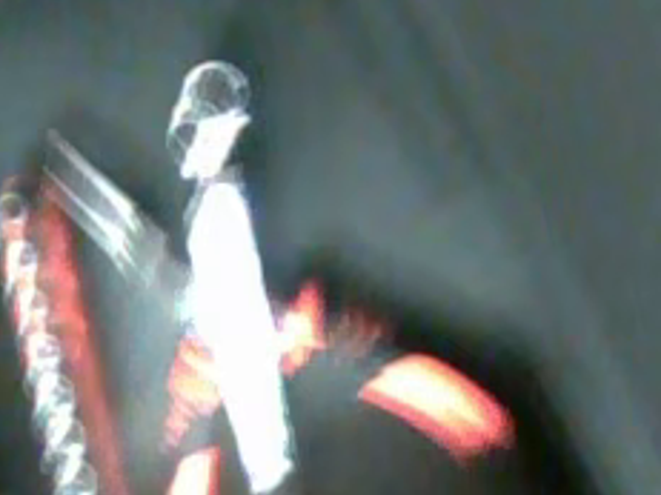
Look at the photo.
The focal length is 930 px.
From the viewpoint of this photo, point (356, 135) is 23 centimetres away.
The range from the camera to point (181, 18) is 23 centimetres.
Between point (144, 484) and point (204, 41), the one that lies farther from the camera is point (144, 484).
Point (547, 236) appears at a camera distance of 23 centimetres.
